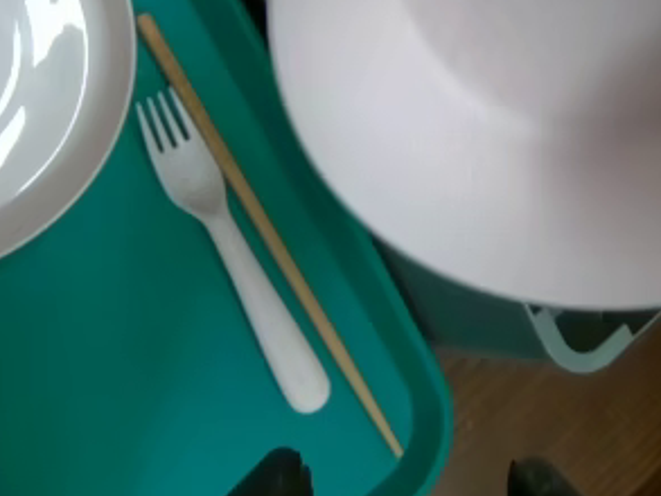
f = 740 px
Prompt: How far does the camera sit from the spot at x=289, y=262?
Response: 0.346 m

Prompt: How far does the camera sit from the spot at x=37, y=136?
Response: 0.302 m

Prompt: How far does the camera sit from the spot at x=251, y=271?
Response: 0.334 m

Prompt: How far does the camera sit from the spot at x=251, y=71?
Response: 0.330 m

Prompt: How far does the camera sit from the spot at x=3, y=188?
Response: 0.297 m

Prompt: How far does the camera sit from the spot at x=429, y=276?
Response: 0.333 m

